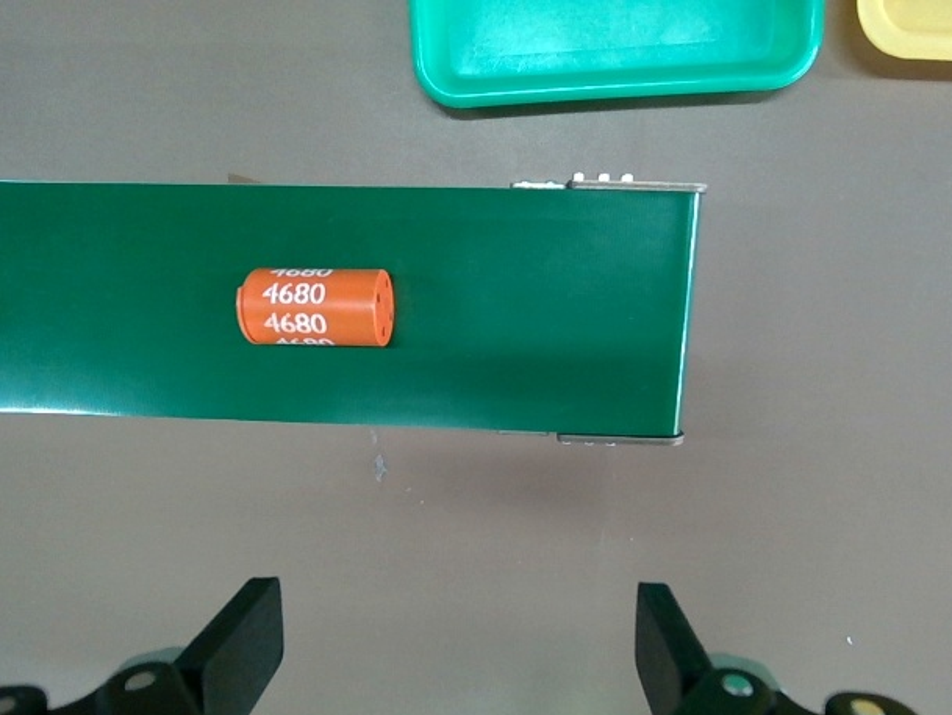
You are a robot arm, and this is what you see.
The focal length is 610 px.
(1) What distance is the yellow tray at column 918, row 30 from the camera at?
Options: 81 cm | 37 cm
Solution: 37 cm
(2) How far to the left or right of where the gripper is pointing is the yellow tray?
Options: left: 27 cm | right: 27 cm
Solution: right: 27 cm
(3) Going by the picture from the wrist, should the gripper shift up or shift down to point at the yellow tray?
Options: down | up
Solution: up
